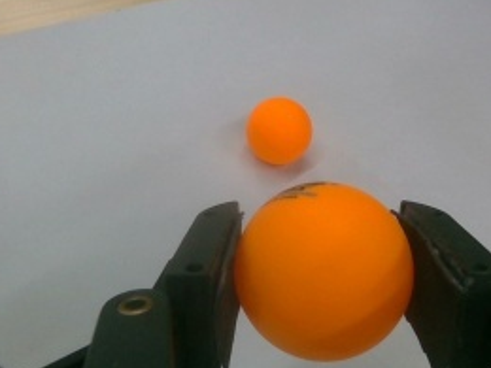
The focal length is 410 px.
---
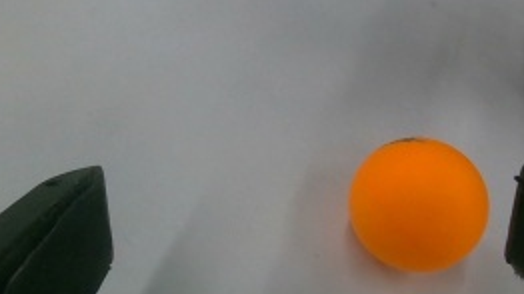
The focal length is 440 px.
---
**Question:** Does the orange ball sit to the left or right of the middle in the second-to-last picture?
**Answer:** Right.

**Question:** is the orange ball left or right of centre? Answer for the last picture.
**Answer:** Right.

